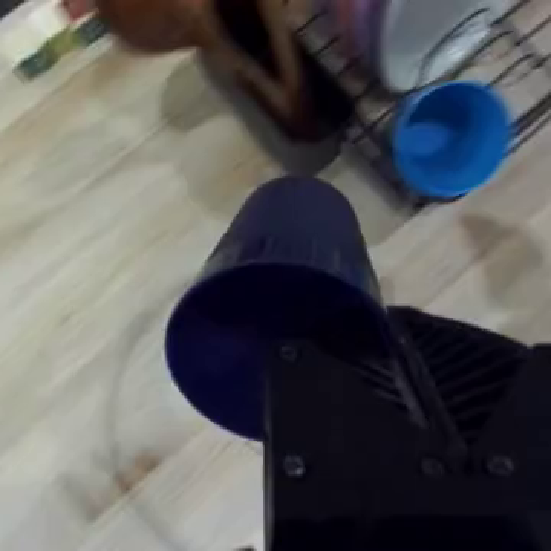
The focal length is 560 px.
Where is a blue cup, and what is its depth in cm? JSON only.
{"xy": [452, 127], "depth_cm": 41.9}
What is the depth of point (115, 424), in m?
0.464
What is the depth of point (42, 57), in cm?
48.9
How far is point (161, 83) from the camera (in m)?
0.503
